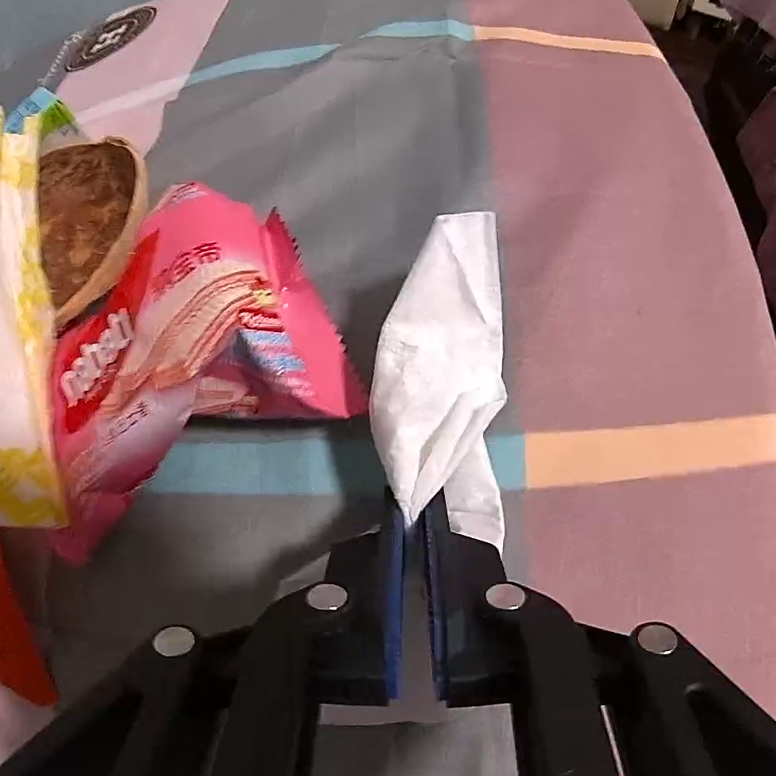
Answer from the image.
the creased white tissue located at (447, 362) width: 3.3 centimetres
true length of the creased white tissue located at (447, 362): 6.9 centimetres
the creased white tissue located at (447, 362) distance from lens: 11.8 centimetres
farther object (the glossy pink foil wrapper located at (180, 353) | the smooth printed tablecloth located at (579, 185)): the smooth printed tablecloth
